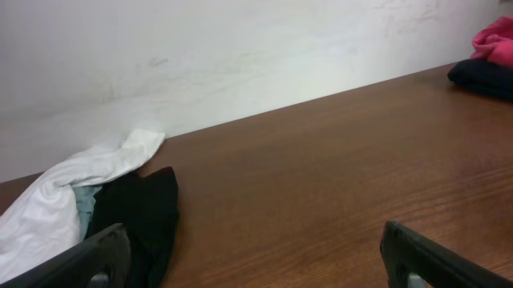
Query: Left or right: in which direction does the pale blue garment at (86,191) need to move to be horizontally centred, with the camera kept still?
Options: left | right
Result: right
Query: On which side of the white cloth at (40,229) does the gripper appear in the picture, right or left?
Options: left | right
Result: right
